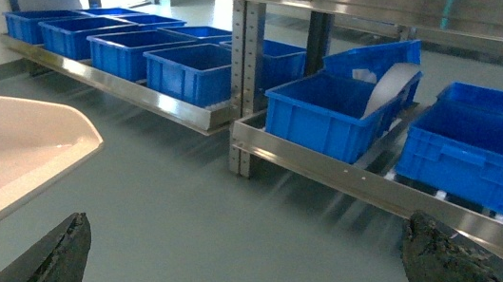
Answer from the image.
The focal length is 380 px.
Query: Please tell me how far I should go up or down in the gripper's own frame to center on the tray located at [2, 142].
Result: down 8.8 centimeters
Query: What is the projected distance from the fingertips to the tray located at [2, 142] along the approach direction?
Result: about 18.8 centimeters
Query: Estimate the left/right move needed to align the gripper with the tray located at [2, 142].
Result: left 17.8 centimeters
